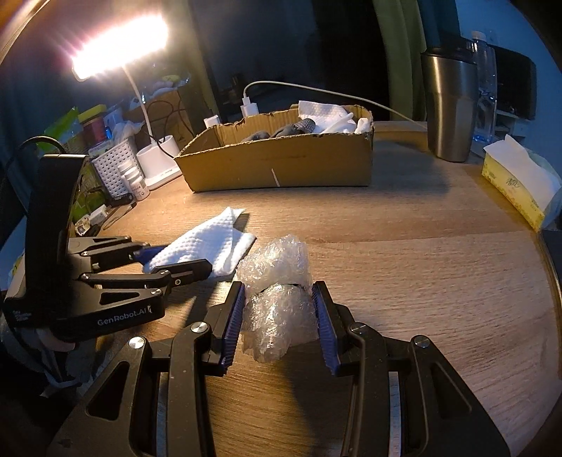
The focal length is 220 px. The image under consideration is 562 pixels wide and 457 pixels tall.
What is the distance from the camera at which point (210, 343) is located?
0.070 meters

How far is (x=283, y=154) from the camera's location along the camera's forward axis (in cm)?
22.4

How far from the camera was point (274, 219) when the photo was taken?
226 mm

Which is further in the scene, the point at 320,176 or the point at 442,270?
the point at 320,176

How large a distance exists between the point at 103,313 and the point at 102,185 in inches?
17.69

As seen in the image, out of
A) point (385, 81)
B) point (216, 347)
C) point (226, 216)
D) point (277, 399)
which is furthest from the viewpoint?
point (385, 81)

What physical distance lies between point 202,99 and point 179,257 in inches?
19.51

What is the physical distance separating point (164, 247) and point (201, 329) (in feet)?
0.447

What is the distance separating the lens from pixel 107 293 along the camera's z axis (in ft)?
0.313

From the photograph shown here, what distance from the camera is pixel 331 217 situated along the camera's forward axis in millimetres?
208

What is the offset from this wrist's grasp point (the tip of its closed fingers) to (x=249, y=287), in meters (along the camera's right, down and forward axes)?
(-0.016, -0.006, -0.016)

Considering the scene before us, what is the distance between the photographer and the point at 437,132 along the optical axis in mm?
223

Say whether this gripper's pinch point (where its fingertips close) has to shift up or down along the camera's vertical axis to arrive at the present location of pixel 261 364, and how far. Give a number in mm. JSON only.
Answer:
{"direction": "down", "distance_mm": 51}

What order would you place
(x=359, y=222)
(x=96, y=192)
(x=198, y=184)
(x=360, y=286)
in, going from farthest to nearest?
(x=96, y=192) > (x=198, y=184) > (x=359, y=222) > (x=360, y=286)

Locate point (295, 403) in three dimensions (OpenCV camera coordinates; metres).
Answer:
(0.010, 0.102, 0.097)

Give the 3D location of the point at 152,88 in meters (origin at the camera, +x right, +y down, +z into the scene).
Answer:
(-0.315, -0.355, 0.390)

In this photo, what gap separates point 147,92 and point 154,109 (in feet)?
0.330

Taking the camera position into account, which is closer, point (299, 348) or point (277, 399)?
point (277, 399)

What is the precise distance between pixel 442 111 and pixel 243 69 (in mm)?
698

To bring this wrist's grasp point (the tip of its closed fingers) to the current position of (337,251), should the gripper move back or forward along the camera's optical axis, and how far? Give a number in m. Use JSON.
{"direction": "forward", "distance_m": 0.046}

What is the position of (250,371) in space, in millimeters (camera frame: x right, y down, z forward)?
(-18, 92, 118)

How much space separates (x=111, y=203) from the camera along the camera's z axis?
37.1 cm

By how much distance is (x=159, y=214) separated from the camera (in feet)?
0.981

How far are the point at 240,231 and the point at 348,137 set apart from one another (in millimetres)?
146

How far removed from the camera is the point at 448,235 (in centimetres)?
15.2

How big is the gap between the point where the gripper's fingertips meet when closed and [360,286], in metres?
0.062

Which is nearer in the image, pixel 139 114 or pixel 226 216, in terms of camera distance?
pixel 226 216
